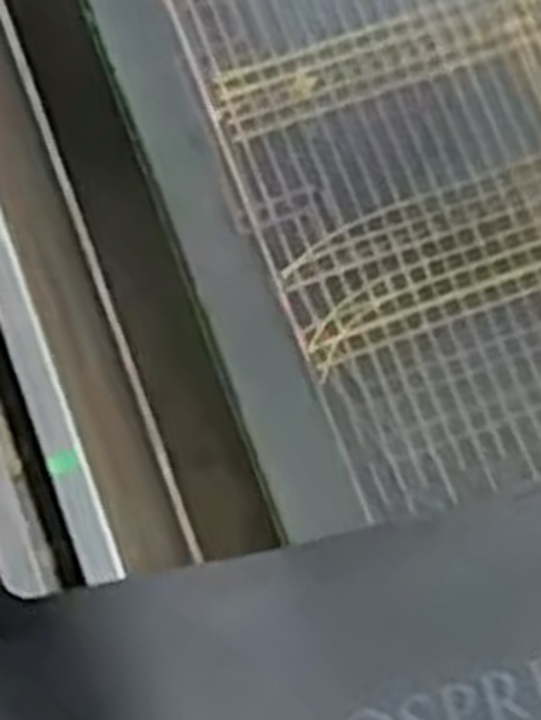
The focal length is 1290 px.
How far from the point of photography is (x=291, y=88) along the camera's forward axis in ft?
2.18

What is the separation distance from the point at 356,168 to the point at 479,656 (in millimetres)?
249

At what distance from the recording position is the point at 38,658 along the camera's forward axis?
54.4 centimetres

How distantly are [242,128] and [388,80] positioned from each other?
0.259ft

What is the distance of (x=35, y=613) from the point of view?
0.55 metres

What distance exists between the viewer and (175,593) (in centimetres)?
56.3

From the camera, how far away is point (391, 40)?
67.2cm

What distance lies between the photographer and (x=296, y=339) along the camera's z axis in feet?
2.05

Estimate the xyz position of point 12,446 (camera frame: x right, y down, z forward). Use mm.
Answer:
(-119, 40, 604)

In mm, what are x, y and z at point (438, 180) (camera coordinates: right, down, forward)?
(84, -89, 646)

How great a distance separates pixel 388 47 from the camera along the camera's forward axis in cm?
67.1

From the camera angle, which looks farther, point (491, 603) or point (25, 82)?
point (25, 82)

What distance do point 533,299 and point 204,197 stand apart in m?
0.17

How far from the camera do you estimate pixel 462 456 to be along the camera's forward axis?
0.60 metres

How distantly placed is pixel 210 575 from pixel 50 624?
7.1 cm

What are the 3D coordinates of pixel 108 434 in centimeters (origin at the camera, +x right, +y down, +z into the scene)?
(-7.9, 3.7, 64.0)

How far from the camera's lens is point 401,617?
1.874 ft

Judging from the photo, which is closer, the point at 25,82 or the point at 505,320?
the point at 505,320

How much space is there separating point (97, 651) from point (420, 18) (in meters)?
0.36

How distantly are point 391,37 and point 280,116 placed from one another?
73 millimetres
